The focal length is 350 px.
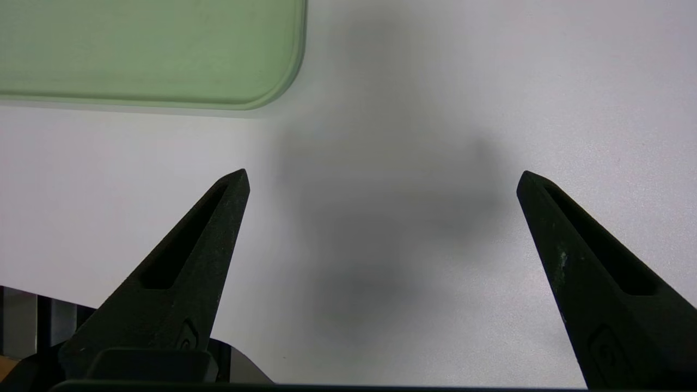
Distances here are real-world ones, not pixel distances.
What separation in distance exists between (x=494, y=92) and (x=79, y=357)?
0.574 feet

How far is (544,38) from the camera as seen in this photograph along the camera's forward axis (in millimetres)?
160

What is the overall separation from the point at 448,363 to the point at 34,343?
482 mm

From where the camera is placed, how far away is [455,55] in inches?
6.72

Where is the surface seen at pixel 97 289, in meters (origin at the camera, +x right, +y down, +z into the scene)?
(-0.180, 0.065, 0.248)

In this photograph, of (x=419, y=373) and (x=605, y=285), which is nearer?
(x=605, y=285)

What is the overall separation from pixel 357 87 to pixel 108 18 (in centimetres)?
17.1

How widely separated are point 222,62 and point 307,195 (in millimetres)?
91

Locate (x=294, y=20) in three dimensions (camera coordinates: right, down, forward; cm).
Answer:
(-3.1, -9.5, 18.9)

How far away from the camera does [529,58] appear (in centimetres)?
16.2

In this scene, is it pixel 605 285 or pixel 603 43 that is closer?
pixel 605 285

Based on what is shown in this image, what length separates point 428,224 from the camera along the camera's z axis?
181 mm

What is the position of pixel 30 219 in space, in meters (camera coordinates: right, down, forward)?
(-0.238, 0.015, 0.260)

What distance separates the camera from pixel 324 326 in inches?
7.97

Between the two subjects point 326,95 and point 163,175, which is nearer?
point 326,95

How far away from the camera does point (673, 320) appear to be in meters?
0.066

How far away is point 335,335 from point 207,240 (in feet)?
0.448

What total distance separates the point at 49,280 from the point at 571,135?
0.351 metres

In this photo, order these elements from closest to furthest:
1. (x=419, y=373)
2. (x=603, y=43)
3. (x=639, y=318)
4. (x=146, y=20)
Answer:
(x=639, y=318), (x=603, y=43), (x=419, y=373), (x=146, y=20)

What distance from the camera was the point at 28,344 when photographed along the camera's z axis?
40.9 cm

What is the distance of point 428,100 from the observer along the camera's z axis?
17.6 cm

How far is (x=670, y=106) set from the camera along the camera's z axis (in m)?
0.149

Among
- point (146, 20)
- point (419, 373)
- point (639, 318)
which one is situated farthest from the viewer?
point (146, 20)
